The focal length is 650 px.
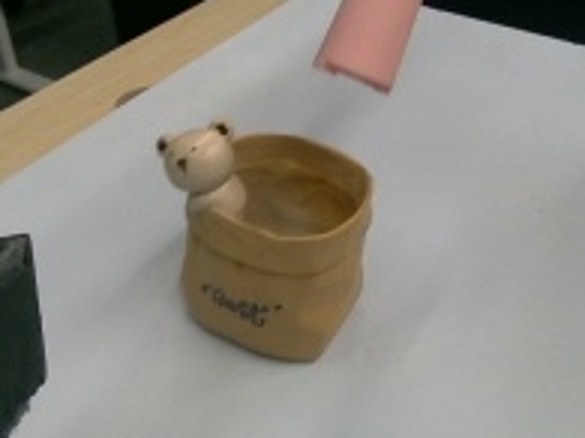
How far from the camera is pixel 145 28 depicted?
5.366 feet

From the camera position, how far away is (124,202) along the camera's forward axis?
38.3 centimetres

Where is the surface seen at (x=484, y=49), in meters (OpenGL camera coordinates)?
(0.164, 0.145, -0.553)

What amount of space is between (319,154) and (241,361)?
0.10 metres

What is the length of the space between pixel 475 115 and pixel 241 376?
277 mm

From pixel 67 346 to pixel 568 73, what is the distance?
0.43 meters

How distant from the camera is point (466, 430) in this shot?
27.3cm

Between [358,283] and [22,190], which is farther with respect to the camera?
[22,190]

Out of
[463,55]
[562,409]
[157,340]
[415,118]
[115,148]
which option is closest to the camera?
[562,409]

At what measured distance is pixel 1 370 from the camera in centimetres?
7.8

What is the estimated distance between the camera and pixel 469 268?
0.35 m

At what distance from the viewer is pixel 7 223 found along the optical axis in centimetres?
36.7

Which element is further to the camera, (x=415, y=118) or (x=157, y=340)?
(x=415, y=118)

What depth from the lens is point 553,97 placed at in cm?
49.3

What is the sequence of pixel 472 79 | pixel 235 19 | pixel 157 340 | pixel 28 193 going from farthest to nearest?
1. pixel 235 19
2. pixel 472 79
3. pixel 28 193
4. pixel 157 340

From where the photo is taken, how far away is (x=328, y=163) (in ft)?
0.97

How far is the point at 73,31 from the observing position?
2.13 m

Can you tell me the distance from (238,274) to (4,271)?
0.19 metres

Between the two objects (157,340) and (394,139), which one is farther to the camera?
(394,139)

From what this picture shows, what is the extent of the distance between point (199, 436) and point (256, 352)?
0.159 ft

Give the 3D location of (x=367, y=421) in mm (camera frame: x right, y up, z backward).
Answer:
(32, -86, -275)

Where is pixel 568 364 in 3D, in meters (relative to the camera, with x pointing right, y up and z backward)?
(0.128, -0.068, -0.301)

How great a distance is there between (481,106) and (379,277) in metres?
0.20
